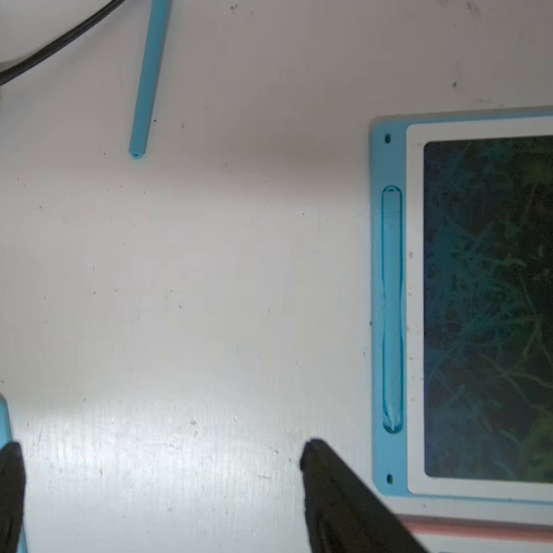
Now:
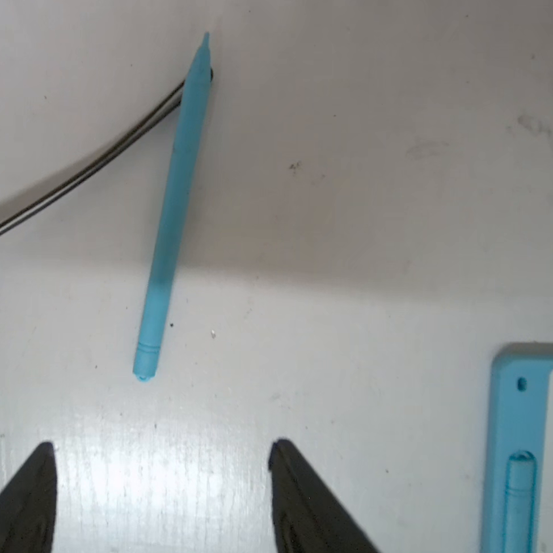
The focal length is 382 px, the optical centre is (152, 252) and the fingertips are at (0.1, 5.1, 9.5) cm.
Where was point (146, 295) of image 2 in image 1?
[137, 101]
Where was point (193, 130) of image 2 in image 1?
out of view
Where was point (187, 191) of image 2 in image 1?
[162, 25]
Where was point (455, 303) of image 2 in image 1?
[342, 91]
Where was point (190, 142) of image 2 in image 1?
out of view
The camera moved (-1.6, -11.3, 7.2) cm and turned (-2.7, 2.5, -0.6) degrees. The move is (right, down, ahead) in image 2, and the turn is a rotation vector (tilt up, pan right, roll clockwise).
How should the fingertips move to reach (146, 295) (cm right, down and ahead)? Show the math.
Same point in image 1: (137, 101)
Lens distortion: small, but non-square pixels can throw off triangulation
Estimated depth: about 14.8 cm
Right of the camera = (x - centre x) * depth / focal length = (146 - 152) * 14.8 / 382 = -0.2 cm
Down from the camera = (y - centre y) * depth / focal length = (295 - 252) * 14.8 / 382 = 1.7 cm
From the fingertips = (right, down, depth) - fingertips = (-0.2, 1.7, 14.8) - (0.1, 5.1, 9.5) = (-0.3, -3.4, 5.3) cm
Between the fingers? no
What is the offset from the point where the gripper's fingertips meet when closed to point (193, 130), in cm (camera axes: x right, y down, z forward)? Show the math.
Same point in image 1: out of view, so can't triangulate
Estimated depth: about 14.0 cm
Right of the camera: about 1.5 cm
Down from the camera: about -4.1 cm
From the fingertips = (right, down, depth) - fingertips = (1.5, -4.1, 14.0) - (0.1, 5.1, 9.5) = (1.4, -9.2, 4.5) cm
Between the fingers? no
